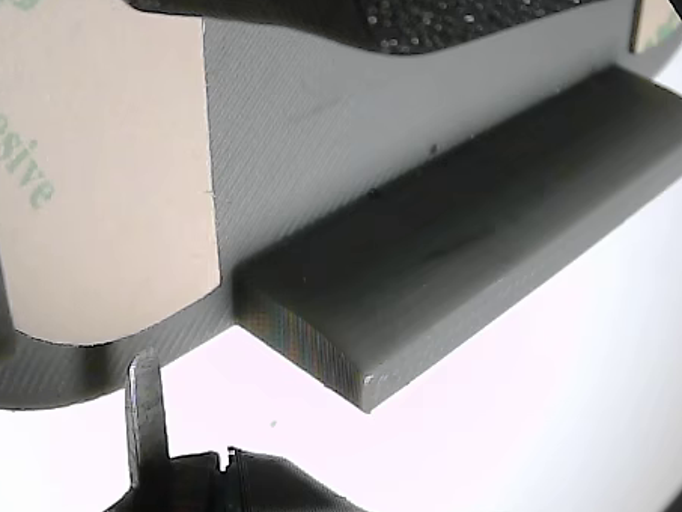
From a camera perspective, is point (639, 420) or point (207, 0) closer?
point (207, 0)

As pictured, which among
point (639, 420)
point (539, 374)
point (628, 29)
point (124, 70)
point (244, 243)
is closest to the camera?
point (124, 70)

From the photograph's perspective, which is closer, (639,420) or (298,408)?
(298,408)

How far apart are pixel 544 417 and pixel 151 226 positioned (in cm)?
29.7

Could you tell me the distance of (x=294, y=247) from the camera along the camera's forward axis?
124mm

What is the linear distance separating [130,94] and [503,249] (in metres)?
0.054

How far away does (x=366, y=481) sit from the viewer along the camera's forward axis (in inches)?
11.53

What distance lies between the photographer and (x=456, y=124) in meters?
0.143

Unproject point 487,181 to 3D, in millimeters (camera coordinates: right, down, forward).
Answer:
(20, -10, 139)

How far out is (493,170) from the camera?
0.142 m

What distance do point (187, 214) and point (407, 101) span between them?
0.038m

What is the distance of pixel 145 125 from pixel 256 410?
146mm

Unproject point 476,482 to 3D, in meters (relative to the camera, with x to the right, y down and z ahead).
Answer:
(0.048, 0.079, 0.357)

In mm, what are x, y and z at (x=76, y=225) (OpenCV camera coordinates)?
(-25, -3, 96)

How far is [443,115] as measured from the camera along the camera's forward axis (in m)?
0.139

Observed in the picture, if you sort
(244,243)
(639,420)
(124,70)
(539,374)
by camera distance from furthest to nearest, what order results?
(639,420), (539,374), (244,243), (124,70)

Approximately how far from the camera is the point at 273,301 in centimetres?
11.7

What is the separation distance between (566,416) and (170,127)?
1.064ft

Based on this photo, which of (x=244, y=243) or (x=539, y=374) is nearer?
(x=244, y=243)

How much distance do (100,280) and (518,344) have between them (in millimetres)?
244

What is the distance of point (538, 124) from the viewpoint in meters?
0.153

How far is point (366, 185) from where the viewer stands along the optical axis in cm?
13.3

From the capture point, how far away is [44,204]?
0.092m
